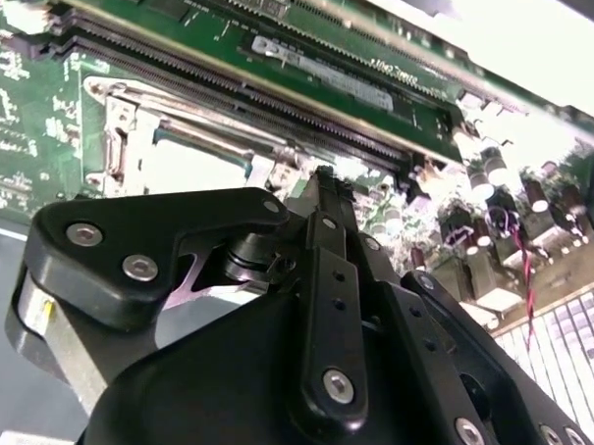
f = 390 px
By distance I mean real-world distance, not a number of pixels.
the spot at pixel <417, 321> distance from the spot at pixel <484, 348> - 0.024 m.
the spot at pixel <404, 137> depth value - 0.117 m.
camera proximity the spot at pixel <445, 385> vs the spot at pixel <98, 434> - The spot at pixel <98, 434>.
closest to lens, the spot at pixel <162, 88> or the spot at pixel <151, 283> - The spot at pixel <151, 283>.
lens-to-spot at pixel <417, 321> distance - 0.088 m.
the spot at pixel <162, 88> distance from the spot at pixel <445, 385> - 0.136 m.
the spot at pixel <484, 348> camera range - 0.097 m.
